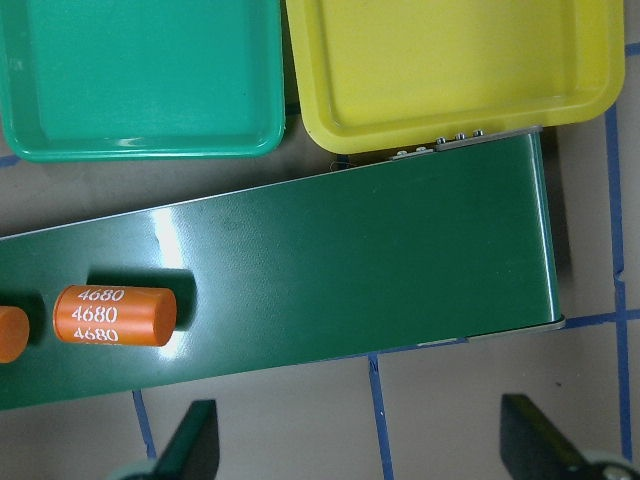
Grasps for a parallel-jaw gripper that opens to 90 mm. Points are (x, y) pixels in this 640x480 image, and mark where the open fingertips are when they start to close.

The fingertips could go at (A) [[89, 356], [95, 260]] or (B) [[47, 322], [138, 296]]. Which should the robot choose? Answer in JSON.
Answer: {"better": "A", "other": "finger_hits_object"}

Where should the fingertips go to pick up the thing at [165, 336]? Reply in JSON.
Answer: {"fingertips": [[121, 271], [123, 349]]}

